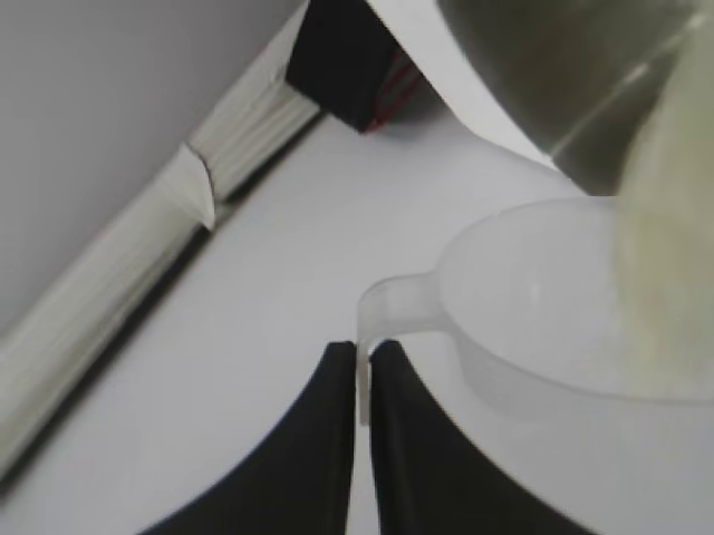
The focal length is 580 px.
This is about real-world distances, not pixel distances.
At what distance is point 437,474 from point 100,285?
93.2cm

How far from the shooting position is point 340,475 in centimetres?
7.7

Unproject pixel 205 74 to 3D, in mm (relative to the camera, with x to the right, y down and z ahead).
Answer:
(-244, -279, 895)

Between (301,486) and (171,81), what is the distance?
0.893m

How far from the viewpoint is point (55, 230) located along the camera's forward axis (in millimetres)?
845

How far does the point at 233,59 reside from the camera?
36.03 inches

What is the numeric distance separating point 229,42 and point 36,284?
0.466 m

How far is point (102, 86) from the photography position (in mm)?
810

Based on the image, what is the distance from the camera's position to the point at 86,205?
0.861m

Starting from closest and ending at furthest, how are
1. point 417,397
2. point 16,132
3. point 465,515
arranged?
point 465,515 < point 417,397 < point 16,132

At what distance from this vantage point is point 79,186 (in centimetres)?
84.4

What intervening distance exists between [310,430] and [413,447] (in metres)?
0.015

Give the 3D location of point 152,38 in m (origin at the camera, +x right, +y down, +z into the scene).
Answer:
(-0.301, -0.308, 0.826)

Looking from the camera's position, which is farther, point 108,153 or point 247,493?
point 108,153

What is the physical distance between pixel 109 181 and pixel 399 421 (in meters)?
0.881

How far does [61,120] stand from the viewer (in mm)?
796

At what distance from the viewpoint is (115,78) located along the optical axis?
0.818 m

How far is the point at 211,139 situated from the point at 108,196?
7.23 inches

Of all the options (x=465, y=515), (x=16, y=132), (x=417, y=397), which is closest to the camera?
(x=465, y=515)

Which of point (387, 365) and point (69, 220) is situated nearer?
point (387, 365)

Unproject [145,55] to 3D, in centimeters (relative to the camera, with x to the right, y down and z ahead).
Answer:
(-31.2, -28.5, 82.9)

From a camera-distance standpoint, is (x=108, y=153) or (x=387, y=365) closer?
(x=387, y=365)

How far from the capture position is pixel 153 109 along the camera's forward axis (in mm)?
868
